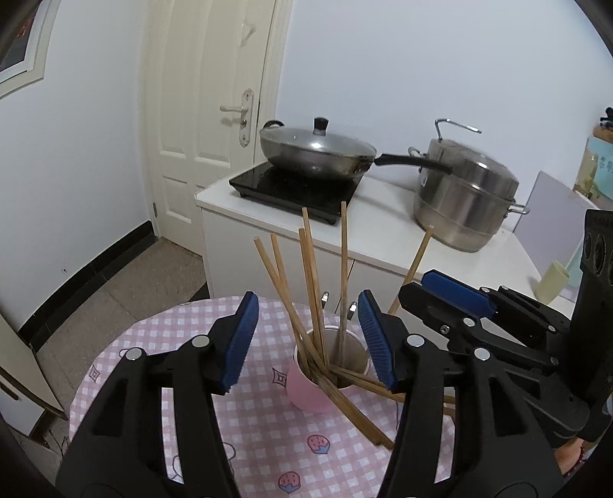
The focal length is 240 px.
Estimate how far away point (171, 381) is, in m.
0.06
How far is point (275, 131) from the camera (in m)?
0.59
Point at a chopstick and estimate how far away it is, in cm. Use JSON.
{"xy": [303, 360], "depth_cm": 22.2}
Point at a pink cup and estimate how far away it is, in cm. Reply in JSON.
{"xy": [305, 395], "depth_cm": 21.3}
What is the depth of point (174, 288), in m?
1.20
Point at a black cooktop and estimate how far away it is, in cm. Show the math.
Location: (267, 184)
Edges: (229, 182), (349, 201)
Size in the image = sqrt((349 - 229)^2 + (201 - 182)^2) = 121 px
Actual size: about 28.3 cm
Distance = focal length * actual size / size in the image = 240 * 28.3 / 121 = 56.1 cm
